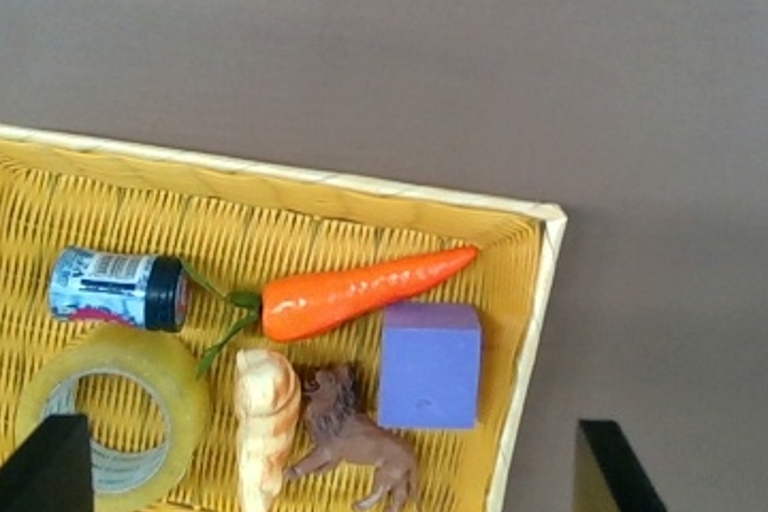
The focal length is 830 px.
Is the purple block at (429,342) too wide for gripper fingers that max out at 140 mm? (yes/no)
no
From the toy carrot at (297,306) to the purple block at (429,342): what is the 3D move in camera-relative left/right, up/down and forward/back? (in millimeters)
82 mm to the right / 16 mm down / 26 mm back
Relative to the toy carrot, is the tape up or down in the image?
down
Pretend the robot grabs the purple block at (429,342) and brings it to the tape. Does the gripper carry it left or right in the frame?
left
